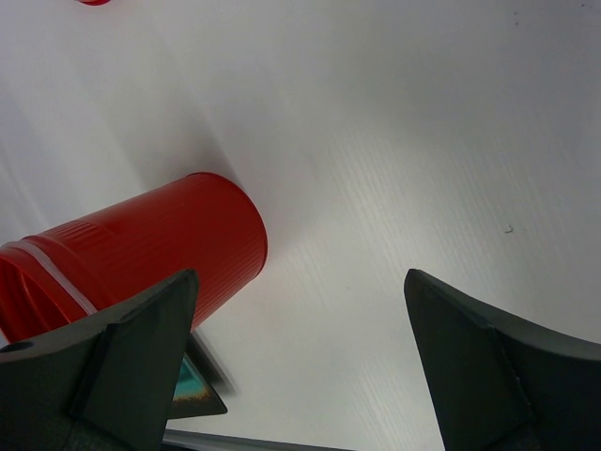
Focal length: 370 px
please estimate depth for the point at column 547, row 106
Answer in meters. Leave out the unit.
0.176
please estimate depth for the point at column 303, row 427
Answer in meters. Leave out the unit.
0.375
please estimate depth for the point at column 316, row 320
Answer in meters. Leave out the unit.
0.307
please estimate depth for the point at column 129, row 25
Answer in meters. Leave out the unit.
0.278
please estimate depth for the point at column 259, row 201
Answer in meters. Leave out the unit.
0.285
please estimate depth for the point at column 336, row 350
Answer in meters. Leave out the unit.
0.310
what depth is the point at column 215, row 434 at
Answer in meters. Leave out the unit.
0.481
